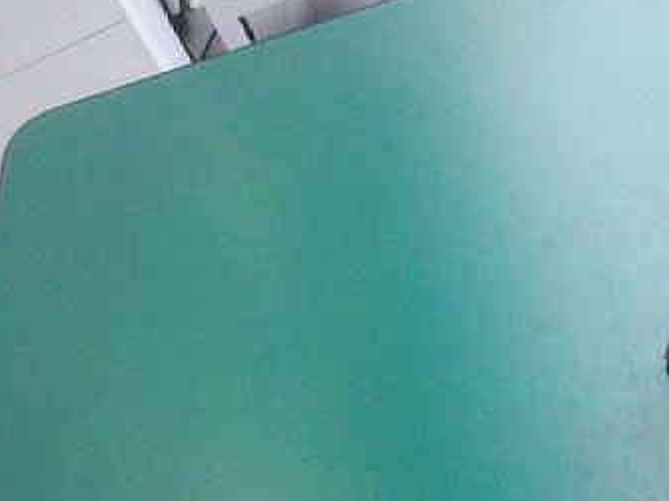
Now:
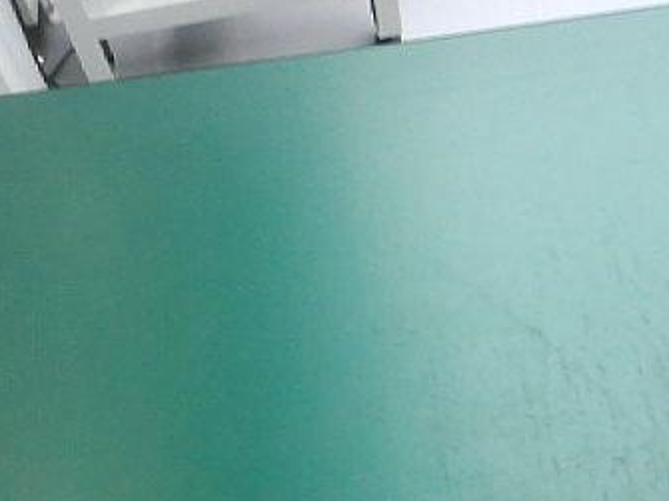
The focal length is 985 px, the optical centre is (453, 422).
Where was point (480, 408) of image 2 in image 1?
[658, 304]
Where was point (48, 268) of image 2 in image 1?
[232, 226]
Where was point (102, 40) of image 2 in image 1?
[241, 17]
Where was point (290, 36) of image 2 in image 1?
out of view
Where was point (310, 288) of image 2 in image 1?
[475, 210]
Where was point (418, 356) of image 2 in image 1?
[589, 261]
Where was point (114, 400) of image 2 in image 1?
[307, 339]
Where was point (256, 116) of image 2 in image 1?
[403, 51]
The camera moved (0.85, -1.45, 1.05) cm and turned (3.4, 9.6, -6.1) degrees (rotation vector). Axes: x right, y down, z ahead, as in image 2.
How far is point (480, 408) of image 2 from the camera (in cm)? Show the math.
Same point in image 1: (658, 304)
Lens distortion: small
Corrected for the turn = (658, 304) rotated by (-3.4, -9.6, 6.1) degrees = (498, 378)
Shift in y = 378 − 408 = -30 px
Pixels from centre = 378 − 422 = -44 px
Depth = (focal length × move down − pixels from centre × move ahead) ÷ shift = (985 × (-1.45) − (-44) × 1.05) ÷ (-30) = (-1428.25 − (-46.2)) ÷ (-30) = -1382.05 ÷ (-30) = 46.1 cm
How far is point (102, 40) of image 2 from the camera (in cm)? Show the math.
Same point in image 1: (241, 17)
Lens distortion: small
Corrected for the turn = (241, 17) rotated by (-3.4, -9.6, 6.1) degrees = (111, 37)
Shift in x = 111 − 102 = 9 px, too small to triangulate
Depth ≈ 189.2 cm
